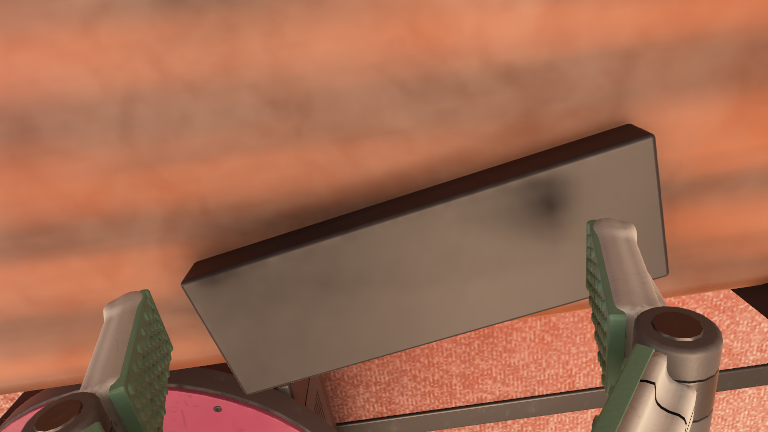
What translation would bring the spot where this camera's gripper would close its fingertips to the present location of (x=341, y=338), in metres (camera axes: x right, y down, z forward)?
(-0.013, 0.026, 0.036)

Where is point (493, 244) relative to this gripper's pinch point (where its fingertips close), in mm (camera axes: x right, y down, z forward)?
(45, -12, 21)

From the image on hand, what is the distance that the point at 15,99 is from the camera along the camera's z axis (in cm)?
16.9

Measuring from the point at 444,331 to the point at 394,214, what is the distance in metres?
0.06

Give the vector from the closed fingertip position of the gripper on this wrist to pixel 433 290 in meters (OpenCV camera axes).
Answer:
(0.024, 0.006, 0.028)

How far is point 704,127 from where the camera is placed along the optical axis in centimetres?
18.0

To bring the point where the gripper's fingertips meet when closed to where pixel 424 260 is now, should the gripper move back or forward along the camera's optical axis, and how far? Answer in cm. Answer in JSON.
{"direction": "forward", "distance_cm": 2.3}

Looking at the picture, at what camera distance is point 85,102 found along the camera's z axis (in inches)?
6.71

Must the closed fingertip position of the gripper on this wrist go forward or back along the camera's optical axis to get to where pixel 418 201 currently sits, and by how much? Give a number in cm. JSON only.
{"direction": "forward", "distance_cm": 1.9}

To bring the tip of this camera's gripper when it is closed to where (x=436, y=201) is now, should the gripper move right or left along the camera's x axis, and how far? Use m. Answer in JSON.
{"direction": "right", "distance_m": 0.023}

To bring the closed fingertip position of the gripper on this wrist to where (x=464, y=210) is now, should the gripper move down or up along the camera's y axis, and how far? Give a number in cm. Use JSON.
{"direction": "up", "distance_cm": 2.5}

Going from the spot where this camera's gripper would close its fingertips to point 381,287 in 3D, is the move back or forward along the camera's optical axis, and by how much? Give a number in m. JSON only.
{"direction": "forward", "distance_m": 0.027}

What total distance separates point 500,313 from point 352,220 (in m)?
0.07

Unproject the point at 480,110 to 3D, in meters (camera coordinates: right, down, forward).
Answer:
(0.035, -0.039, 0.175)

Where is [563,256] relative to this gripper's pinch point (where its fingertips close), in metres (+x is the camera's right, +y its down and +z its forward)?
(0.072, -0.008, 0.024)

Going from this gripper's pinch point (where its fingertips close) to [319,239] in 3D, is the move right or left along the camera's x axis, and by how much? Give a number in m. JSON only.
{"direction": "left", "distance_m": 0.019}

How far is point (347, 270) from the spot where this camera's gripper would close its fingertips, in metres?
0.03

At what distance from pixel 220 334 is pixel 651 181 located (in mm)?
172

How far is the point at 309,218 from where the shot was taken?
0.19m

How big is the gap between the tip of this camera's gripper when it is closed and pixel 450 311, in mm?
47
